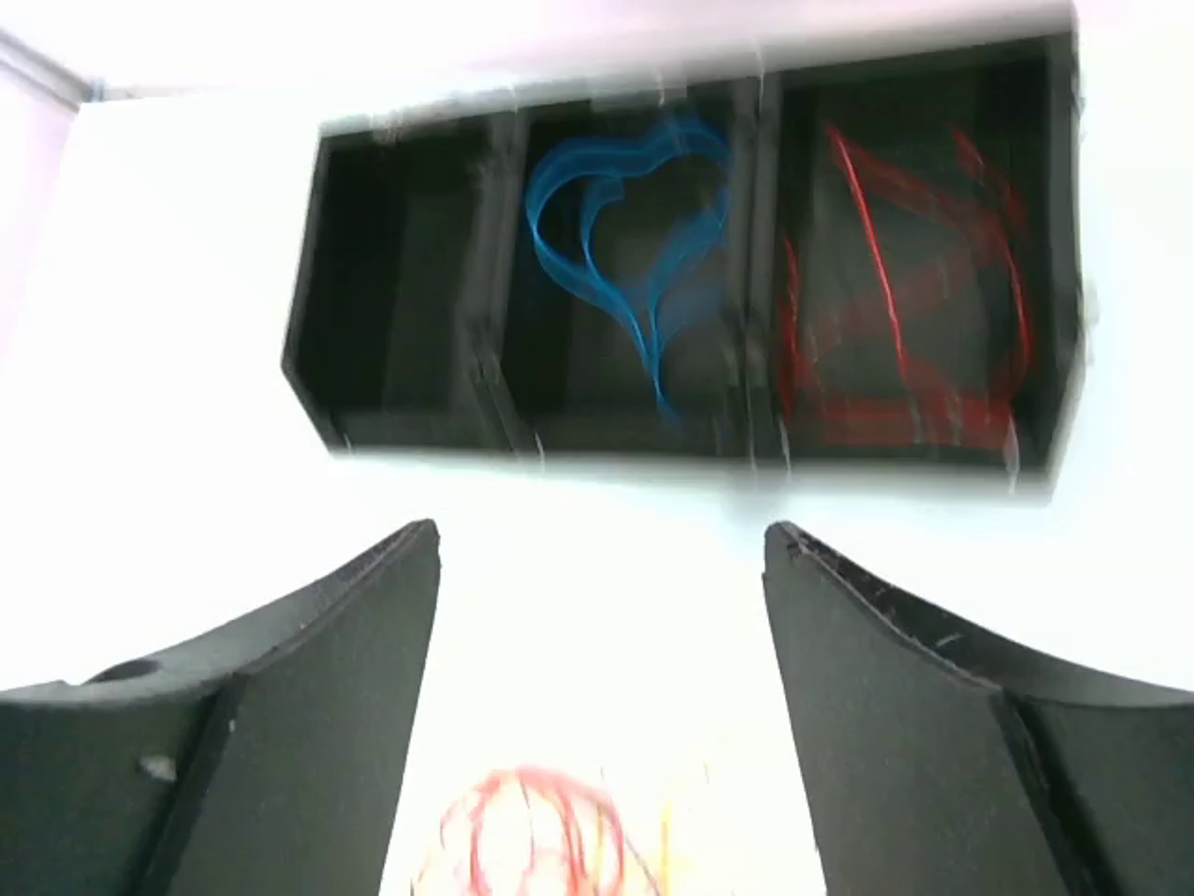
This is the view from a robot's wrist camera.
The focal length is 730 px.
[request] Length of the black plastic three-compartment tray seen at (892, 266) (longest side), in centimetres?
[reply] 35.9 cm.
